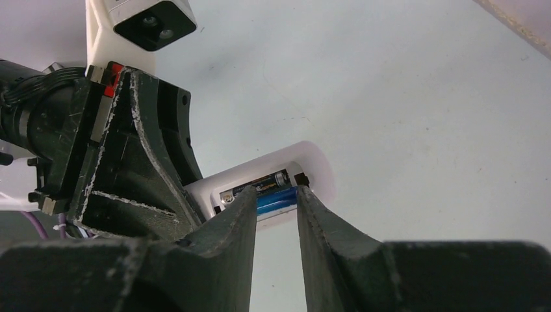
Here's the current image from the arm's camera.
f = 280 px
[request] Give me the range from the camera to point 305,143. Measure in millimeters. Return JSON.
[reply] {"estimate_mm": 173}
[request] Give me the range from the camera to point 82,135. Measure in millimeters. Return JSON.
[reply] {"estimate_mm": 162}
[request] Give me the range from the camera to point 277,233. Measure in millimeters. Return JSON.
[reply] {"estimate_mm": 465}
